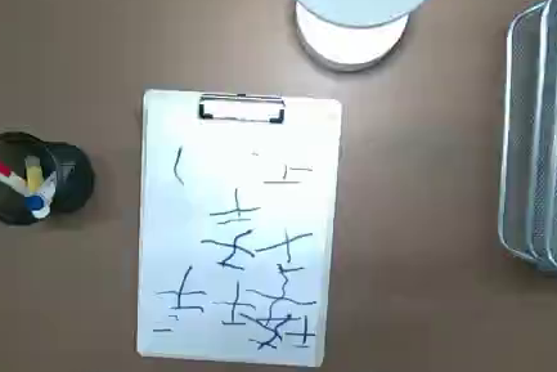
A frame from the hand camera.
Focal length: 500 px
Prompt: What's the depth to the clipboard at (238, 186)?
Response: 567 millimeters

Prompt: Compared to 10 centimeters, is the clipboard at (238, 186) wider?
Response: yes

